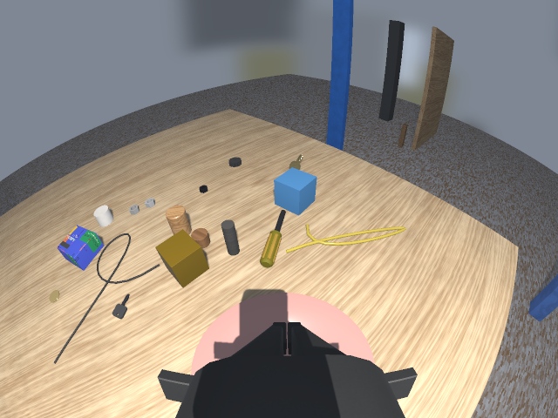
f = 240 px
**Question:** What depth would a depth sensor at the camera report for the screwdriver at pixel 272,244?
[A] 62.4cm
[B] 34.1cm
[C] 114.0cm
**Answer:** B

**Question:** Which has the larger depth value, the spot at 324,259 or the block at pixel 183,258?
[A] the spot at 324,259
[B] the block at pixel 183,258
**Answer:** A

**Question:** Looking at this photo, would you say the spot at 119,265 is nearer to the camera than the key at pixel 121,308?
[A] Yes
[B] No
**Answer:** B

